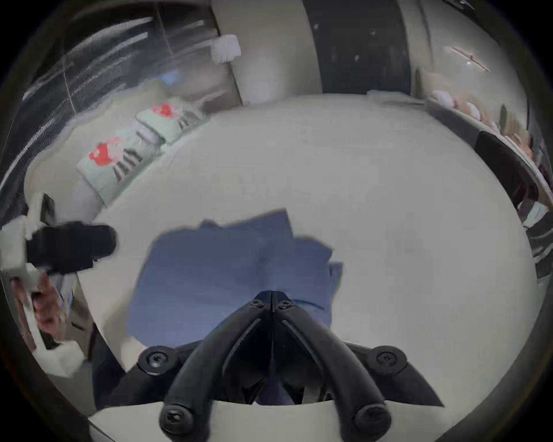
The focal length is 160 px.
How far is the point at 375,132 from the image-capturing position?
0.32 metres

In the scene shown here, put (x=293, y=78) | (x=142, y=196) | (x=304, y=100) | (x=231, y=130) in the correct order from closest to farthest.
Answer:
(x=142, y=196), (x=231, y=130), (x=304, y=100), (x=293, y=78)

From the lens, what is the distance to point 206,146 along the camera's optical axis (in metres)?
0.45

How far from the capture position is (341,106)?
1.619ft

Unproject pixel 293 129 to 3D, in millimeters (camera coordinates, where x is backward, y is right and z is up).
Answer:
(-387, 44, 242)

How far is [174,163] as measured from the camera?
0.44 metres

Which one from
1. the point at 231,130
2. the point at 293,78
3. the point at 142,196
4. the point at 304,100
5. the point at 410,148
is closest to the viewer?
the point at 410,148

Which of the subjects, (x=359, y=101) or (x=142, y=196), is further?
(x=359, y=101)

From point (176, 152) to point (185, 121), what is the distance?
0.51 m

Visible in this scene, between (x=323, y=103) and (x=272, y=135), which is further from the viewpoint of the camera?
(x=323, y=103)

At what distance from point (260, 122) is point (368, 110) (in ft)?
1.29

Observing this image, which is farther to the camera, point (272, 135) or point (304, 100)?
point (304, 100)

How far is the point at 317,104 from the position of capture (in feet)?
1.79

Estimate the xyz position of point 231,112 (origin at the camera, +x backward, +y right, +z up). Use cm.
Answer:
(-77.0, -25.3, 61.9)

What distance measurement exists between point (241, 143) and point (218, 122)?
0.43 meters

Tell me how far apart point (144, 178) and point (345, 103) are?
84.7 cm

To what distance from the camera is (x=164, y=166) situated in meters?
0.46

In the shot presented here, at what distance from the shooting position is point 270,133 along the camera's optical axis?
400mm

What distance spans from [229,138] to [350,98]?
61.7 cm

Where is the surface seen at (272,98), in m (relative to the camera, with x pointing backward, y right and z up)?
(-0.837, -0.025, 0.775)

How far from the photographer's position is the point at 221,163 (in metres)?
0.34

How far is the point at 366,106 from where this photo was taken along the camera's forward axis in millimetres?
481

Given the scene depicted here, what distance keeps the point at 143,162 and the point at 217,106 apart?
725 mm
